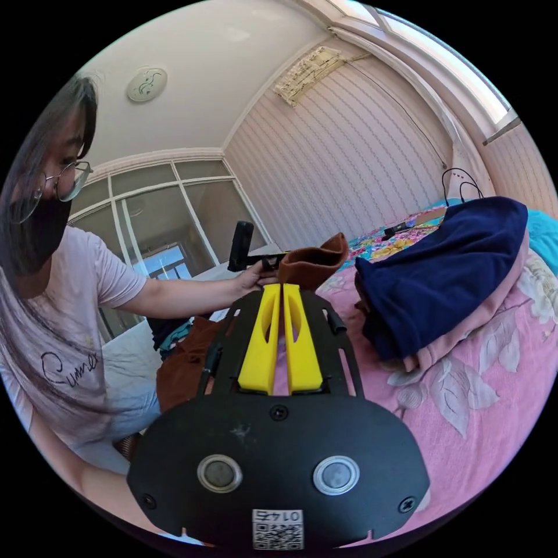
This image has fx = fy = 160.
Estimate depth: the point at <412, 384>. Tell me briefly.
Around 11cm.
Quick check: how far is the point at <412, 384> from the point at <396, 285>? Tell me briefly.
roughly 13cm
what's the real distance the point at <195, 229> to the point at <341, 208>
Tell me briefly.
Roughly 165cm.
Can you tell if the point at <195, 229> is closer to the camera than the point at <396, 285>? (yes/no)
No.
